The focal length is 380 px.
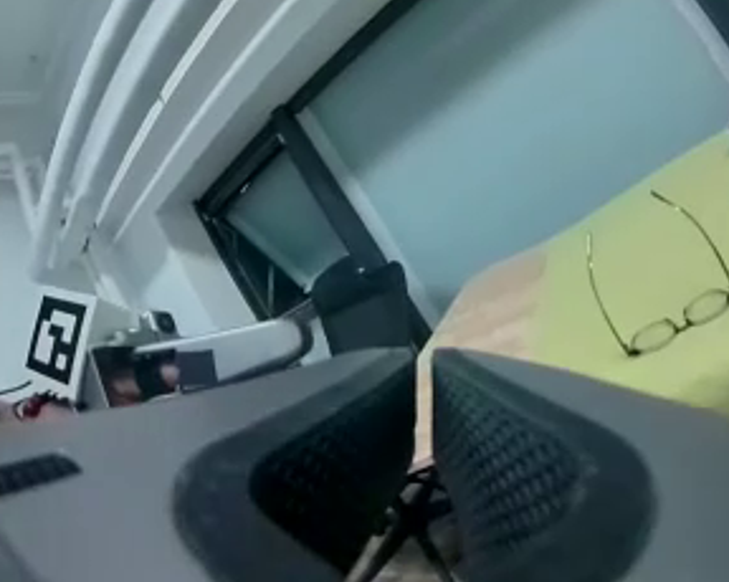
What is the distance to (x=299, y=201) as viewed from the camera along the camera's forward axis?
1.986 meters

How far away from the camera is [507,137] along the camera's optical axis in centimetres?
127.9

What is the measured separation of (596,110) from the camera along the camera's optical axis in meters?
1.071

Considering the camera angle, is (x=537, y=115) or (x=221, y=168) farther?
(x=221, y=168)

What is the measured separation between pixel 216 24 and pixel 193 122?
584 mm

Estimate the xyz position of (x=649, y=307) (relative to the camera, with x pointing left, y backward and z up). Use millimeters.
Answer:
(-374, -444, -46)

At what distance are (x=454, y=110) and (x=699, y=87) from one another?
92.0 centimetres

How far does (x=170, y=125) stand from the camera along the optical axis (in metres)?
1.673

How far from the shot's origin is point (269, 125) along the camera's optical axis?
1748mm

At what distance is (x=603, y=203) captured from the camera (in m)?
1.212

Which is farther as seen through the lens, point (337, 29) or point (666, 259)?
point (337, 29)

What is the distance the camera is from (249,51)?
132.5 cm

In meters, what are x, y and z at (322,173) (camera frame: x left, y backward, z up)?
(0.199, -1.687, 0.524)

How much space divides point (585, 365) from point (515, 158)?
1069 millimetres

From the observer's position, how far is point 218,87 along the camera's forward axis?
1.501 metres

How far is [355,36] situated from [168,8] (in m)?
0.754

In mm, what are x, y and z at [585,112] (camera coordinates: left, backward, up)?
(-782, -1092, 587)

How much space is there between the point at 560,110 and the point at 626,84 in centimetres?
25.4

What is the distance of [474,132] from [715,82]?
909 mm

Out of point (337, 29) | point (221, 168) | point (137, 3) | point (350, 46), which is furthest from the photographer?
point (221, 168)

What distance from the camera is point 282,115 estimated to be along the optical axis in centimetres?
165.2

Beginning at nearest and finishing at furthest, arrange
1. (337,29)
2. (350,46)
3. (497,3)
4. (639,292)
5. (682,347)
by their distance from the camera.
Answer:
(682,347) < (639,292) < (497,3) < (337,29) < (350,46)

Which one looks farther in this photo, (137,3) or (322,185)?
(322,185)
